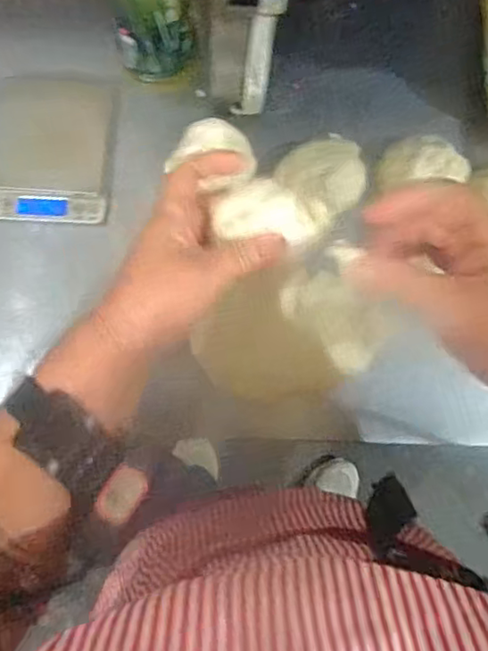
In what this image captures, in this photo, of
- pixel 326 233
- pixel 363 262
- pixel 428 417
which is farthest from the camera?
pixel 428 417

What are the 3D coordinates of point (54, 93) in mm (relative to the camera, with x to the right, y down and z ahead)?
(-175, -215, 533)

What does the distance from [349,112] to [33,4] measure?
0.311 m

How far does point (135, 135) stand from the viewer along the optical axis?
53.7 cm

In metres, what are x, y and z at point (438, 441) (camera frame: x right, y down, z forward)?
(0.161, 0.095, 0.528)

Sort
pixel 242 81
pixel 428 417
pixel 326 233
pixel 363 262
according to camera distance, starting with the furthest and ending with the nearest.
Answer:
pixel 428 417 → pixel 242 81 → pixel 326 233 → pixel 363 262

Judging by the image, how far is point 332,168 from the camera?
496 mm

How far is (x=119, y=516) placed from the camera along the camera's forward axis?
330mm

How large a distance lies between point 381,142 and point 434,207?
0.274 m

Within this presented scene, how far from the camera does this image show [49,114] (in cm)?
52.9

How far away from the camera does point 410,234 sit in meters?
0.321

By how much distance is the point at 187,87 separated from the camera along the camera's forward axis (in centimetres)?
52.9

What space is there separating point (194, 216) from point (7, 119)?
0.909 feet

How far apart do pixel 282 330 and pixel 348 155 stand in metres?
0.161

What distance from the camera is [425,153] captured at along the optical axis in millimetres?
492

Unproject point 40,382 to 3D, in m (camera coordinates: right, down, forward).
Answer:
(-0.112, 0.031, 0.335)

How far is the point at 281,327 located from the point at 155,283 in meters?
0.154

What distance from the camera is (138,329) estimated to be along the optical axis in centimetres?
33.7

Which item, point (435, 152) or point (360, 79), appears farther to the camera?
point (360, 79)

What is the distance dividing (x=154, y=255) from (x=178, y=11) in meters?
0.212

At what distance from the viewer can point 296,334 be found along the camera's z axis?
46.8cm

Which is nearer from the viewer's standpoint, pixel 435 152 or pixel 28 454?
pixel 28 454
